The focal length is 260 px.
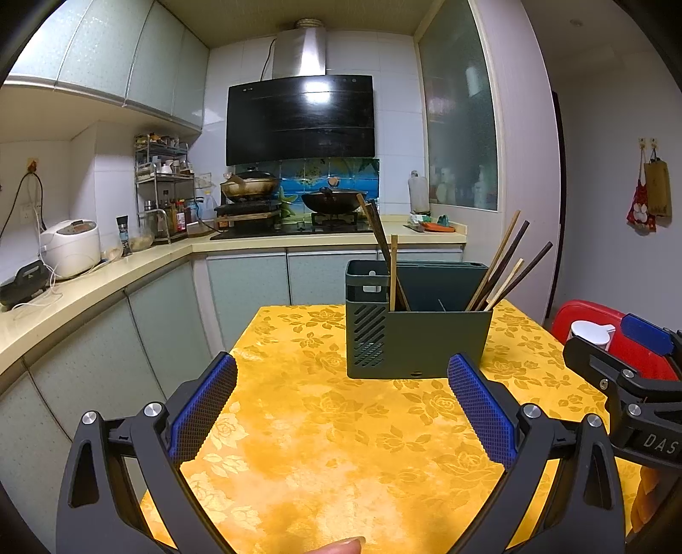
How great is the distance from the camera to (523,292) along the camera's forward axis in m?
0.828

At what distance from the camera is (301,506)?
180 millimetres

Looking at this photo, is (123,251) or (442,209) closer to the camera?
(123,251)

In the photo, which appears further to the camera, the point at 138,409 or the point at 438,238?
the point at 438,238

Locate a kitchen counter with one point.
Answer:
[107,277]

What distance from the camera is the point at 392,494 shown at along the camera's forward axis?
190 mm

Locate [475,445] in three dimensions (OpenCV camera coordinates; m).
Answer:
(0.157, 0.190, 0.233)

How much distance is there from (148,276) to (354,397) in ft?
2.614

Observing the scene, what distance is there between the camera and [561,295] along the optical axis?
1.696m

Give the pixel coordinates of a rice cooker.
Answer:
(70,247)

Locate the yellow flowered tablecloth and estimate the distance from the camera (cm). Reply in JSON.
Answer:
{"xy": [333, 448], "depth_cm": 25.5}

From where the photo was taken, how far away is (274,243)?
1.022 metres

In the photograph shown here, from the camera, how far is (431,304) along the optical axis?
1.219 feet

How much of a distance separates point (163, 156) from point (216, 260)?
30.04 inches

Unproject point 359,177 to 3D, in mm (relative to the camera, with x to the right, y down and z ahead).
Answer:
(116, -623, 1475)

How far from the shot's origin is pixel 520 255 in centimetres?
78.1

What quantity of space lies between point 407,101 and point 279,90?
0.777 meters

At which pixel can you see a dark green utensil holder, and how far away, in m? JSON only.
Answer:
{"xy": [420, 341], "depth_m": 0.345}

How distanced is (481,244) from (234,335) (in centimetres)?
114.5

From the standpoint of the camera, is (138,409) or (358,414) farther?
(138,409)

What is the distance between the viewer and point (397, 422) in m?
0.289
